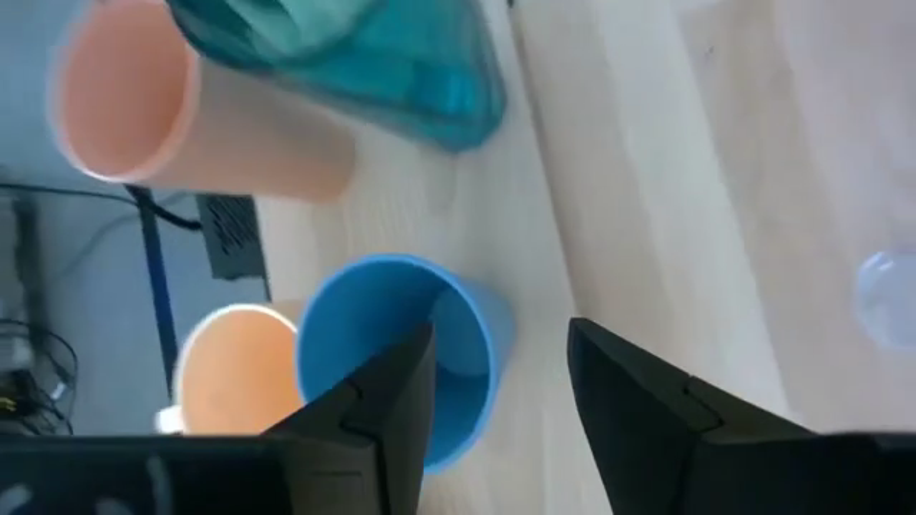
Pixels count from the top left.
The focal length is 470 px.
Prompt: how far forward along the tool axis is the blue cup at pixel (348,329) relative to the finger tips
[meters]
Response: It's 0.076 m.

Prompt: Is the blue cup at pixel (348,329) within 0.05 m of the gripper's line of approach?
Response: No.

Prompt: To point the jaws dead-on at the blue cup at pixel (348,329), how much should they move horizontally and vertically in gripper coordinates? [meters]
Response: Move 0.058 m left and 0.038 m down.

